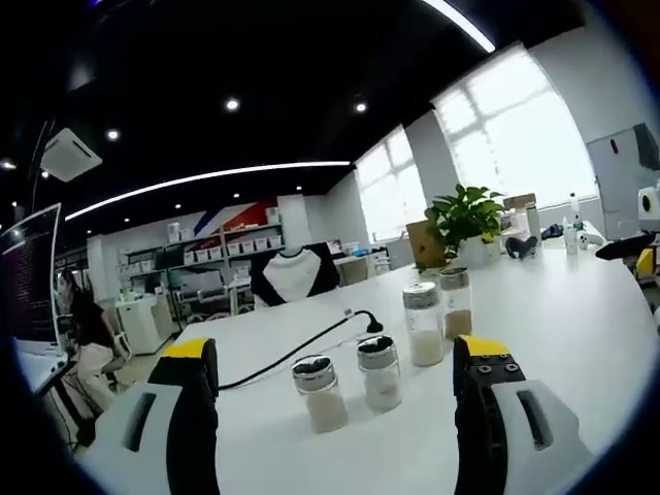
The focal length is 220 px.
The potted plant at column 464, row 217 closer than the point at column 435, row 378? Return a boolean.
False
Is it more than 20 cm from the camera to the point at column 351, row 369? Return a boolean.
True
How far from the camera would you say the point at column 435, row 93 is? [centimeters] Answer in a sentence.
Seen from the camera, the point at column 435, row 93 lies at a depth of 217.1 cm.
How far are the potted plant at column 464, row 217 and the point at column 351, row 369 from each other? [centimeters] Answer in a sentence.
The 3D distance between the potted plant at column 464, row 217 and the point at column 351, row 369 comes to 78.6 cm.
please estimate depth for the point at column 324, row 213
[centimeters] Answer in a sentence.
The point at column 324, row 213 appears at a camera distance of 564.2 cm.
